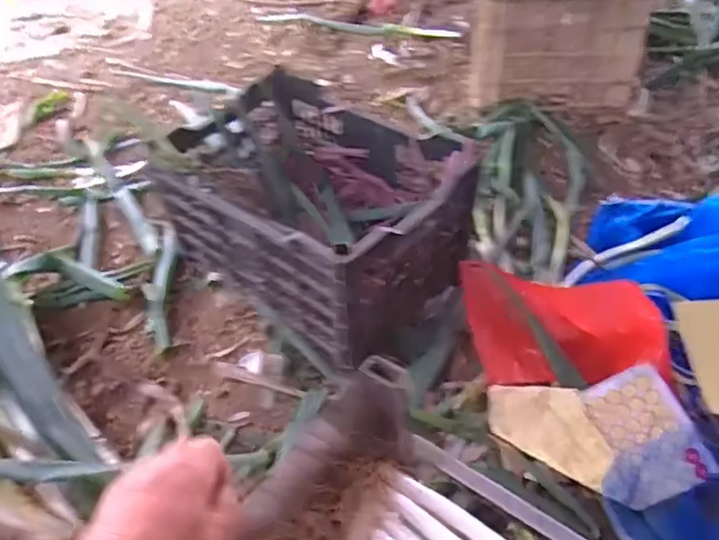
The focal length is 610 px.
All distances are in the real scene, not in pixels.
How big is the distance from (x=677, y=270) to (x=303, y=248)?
1.857ft

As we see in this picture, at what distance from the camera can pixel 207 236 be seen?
107.4 centimetres

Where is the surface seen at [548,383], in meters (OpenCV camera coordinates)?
(0.266, 0.161, 0.893)

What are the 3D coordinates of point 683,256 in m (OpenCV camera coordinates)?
(0.500, -0.021, 0.992)

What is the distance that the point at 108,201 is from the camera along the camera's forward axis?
1270 mm

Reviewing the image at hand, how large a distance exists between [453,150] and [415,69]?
0.765m

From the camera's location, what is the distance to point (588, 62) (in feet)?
4.388

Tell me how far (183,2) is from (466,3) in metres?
0.964

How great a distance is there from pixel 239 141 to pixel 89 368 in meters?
0.480

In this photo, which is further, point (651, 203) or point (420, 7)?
point (420, 7)

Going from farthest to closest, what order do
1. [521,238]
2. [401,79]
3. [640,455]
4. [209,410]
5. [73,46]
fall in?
[73,46] > [401,79] > [521,238] > [209,410] > [640,455]

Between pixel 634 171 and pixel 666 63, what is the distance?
429 millimetres

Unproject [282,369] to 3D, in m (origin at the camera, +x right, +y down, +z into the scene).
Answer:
(-0.120, 0.154, 0.943)

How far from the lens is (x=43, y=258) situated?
1122 mm

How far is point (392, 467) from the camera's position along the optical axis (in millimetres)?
659

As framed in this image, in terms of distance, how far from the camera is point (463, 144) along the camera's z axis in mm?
929

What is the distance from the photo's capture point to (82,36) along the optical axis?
1.929 meters

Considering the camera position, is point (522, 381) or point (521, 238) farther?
point (521, 238)

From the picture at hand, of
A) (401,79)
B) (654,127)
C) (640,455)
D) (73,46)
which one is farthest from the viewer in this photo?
(73,46)

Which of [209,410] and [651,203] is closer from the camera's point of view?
[209,410]

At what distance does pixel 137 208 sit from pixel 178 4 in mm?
1136

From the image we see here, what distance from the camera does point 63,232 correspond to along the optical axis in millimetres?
1188

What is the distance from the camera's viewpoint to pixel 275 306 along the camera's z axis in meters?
1.035
